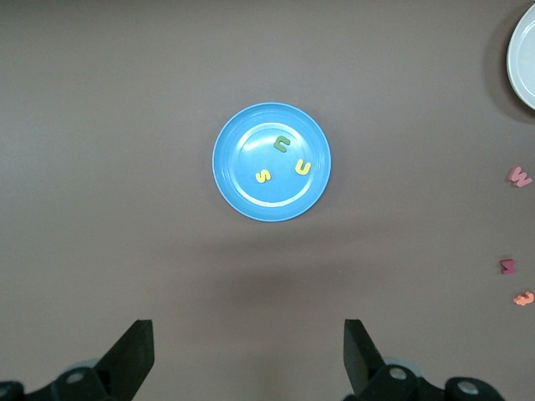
For the fingertips to be even with the blue plate at (272, 154), the arm must advance 40 centimetres.
Judging by the wrist camera, the tool tip reaches alignment with the blue plate at (272, 154) by moving up.
